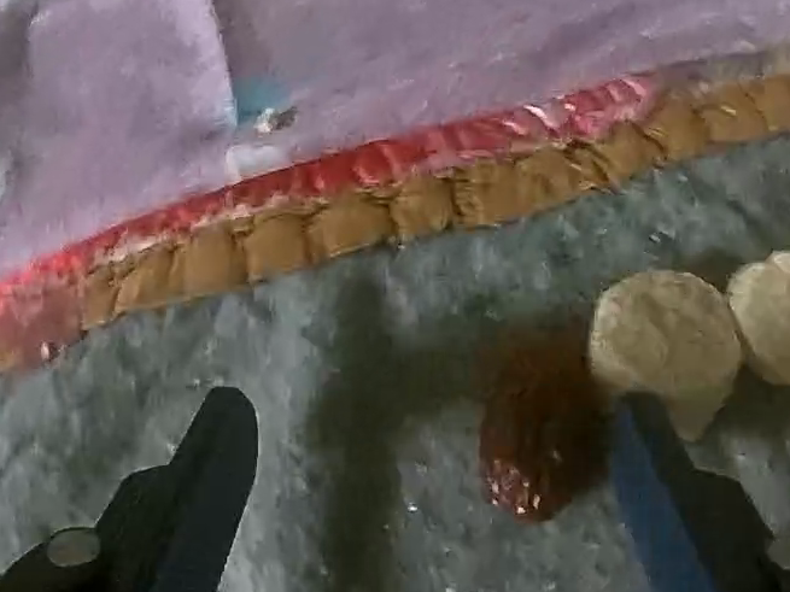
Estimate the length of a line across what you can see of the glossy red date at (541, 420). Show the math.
Physical size ≈ 3.3 cm
Opposite edges: (541, 338), (541, 521)
Size in the image = 521 - 338 = 183 px
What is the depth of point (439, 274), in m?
0.145
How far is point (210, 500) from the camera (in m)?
0.093
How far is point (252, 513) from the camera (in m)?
0.128
